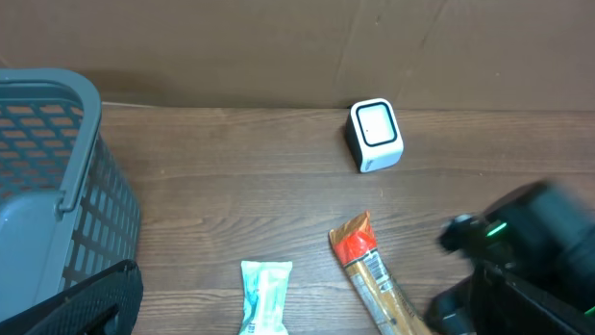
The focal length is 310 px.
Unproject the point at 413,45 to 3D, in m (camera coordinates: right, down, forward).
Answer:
(0.217, -0.227, 0.575)

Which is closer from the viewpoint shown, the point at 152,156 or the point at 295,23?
the point at 295,23

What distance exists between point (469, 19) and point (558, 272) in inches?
17.91

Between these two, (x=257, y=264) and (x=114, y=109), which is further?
(x=114, y=109)

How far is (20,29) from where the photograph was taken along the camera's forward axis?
1.735 feet

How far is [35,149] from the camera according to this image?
18.14 inches

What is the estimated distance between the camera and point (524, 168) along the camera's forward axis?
0.678 meters

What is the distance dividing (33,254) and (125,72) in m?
0.359

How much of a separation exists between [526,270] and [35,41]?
777 millimetres

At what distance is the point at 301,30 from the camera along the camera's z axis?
0.539 meters

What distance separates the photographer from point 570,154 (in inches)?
27.82

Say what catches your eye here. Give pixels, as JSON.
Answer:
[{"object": "grey basket", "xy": [51, 187]}]

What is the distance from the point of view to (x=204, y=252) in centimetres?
54.5

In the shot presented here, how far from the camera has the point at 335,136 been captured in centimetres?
68.2

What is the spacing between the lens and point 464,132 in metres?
0.713

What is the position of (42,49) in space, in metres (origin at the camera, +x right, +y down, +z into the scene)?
(-0.458, -0.212, 0.564)

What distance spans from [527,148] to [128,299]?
2.794 ft

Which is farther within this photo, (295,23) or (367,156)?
(367,156)
